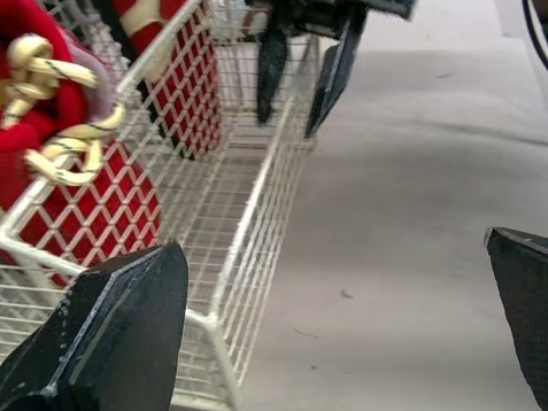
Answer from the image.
Given the point at (32, 367) and the point at (179, 327), the farther one from the lens is the point at (179, 327).
Given the point at (534, 122) and the point at (276, 396), the farther one from the lens is the point at (534, 122).
Given the point at (37, 144) and the point at (379, 340), the farther one from the lens is the point at (379, 340).
The vector from the point at (534, 122) to the point at (32, 367) has a length of 16.9 inches.
